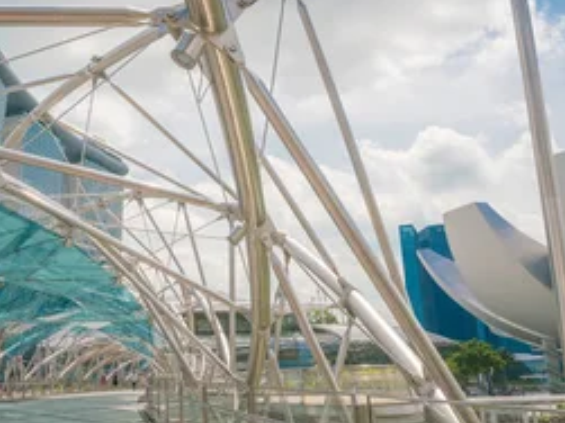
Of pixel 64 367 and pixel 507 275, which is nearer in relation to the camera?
pixel 507 275

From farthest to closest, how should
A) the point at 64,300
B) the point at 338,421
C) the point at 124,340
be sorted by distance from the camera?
the point at 124,340, the point at 64,300, the point at 338,421

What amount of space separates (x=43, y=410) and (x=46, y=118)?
16609mm

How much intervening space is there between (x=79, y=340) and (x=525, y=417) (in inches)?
2363

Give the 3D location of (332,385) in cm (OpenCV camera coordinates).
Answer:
(86, 340, 1284)

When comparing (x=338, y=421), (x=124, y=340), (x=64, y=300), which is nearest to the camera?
(x=338, y=421)

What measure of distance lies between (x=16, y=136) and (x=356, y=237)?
1139 cm

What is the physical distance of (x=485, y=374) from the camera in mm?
61739

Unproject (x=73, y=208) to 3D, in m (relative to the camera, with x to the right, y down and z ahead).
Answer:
(-7.83, -0.14, 22.84)

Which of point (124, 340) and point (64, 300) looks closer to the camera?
point (64, 300)

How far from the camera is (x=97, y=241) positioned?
17895 mm

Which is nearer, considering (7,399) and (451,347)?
(7,399)

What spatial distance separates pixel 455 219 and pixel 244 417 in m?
51.4

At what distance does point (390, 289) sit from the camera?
9.24 metres

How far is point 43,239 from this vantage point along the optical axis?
689 inches

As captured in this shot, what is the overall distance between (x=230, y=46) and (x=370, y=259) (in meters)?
3.74

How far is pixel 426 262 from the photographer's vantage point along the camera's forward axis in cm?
7005

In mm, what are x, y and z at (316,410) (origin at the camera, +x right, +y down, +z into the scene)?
(338, 2323, 7646)

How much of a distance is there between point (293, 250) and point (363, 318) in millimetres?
2393

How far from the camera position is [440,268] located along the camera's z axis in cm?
6899

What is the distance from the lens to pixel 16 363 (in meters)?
55.3

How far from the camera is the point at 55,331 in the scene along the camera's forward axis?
4939 cm

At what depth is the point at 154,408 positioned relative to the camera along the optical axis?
68.8ft
